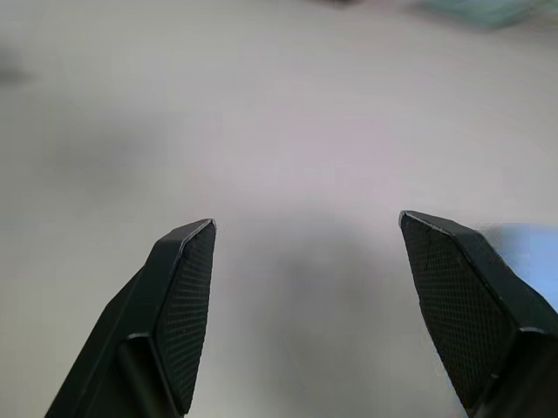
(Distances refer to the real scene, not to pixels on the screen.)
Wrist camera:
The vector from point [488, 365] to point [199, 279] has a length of 61 mm.
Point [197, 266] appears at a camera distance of 81 mm.
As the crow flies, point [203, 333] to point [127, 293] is 26 mm.
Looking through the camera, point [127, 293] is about 64 mm away.
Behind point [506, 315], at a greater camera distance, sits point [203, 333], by 25 mm.
